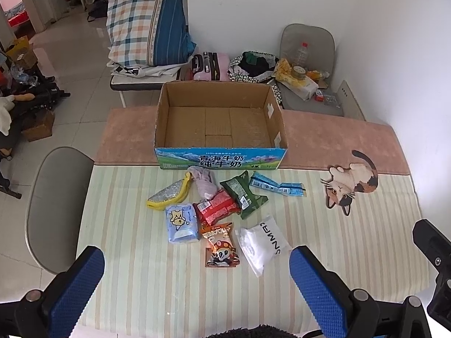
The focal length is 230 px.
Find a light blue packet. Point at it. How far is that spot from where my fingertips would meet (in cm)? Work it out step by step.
Where the fingertips would meet: at (197, 242), depth: about 13.1 cm
Light blue packet: at (181, 222), depth: about 53.4 cm
Ahead = object depth - fingertip depth = 53.4 - 13.1 = 40.3 cm
Right of the fingertips: about -3.9 cm
Down from the fingertips: about 5.6 cm
Total distance = sqrt(ahead^2 + right^2 + down^2) = sqrt(40.3^2 + (-3.9)^2 + 5.6^2) = 40.9 cm
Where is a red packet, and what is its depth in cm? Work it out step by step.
Position in the image: (216, 207)
Opposite edges: (199, 218), (233, 199)
Apparent span = sqrt((233 - 199)^2 + (218 - 199)^2) = 39 px
Physical span: about 9.7 cm
Depth = focal length * physical span / apparent span = 230 * 9.7 / 39 = 57.2 cm
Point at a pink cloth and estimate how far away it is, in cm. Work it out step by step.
Position in the image: (204, 181)
Opposite edges: (196, 165), (213, 197)
Apparent span = sqrt((213 - 196)^2 + (197 - 165)^2) = 36 px
Physical span: about 9.4 cm
Depth = focal length * physical span / apparent span = 230 * 9.4 / 36 = 60.1 cm
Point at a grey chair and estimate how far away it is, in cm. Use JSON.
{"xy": [56, 203], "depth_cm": 50.8}
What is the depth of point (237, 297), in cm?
47.9
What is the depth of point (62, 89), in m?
1.965
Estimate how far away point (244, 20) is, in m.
1.052
